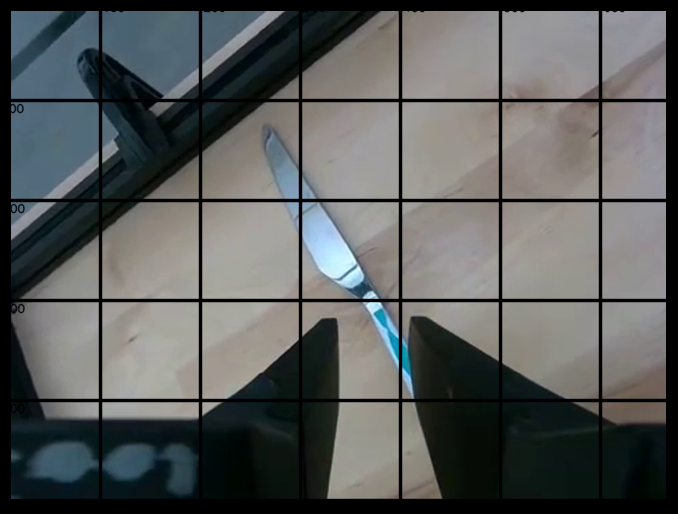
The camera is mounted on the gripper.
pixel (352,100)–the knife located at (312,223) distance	6 cm.
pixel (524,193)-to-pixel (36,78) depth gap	140 cm.
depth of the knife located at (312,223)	22 cm.
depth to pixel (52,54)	157 cm.
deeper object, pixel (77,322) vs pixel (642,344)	Pixel (77,322).
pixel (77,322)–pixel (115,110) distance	12 cm.
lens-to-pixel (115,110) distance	22 cm.
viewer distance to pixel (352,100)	22 cm.
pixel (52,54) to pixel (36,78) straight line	11 cm.
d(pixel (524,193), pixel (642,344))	7 cm.
